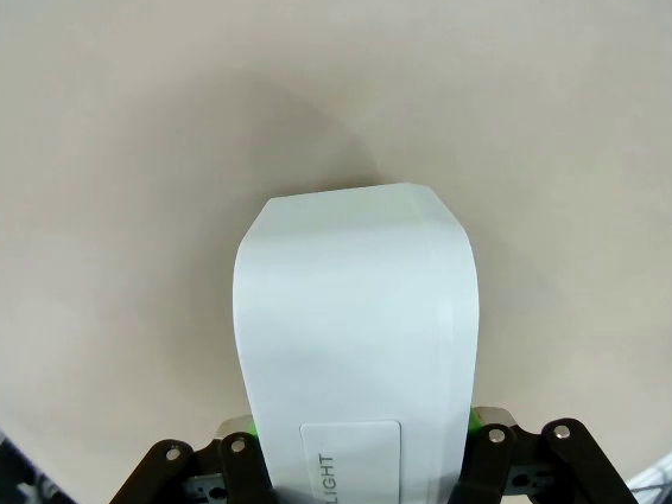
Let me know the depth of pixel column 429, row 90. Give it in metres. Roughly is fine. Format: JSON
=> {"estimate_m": 0.14}
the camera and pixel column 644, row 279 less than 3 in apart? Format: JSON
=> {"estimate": false}
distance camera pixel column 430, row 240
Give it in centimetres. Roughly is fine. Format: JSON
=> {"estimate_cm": 8}
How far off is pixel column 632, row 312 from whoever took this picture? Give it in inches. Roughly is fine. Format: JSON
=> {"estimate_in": 7}
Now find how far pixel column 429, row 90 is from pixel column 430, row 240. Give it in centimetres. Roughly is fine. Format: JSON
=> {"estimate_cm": 8}
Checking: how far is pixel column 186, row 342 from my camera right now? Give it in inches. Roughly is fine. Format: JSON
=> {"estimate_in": 7}
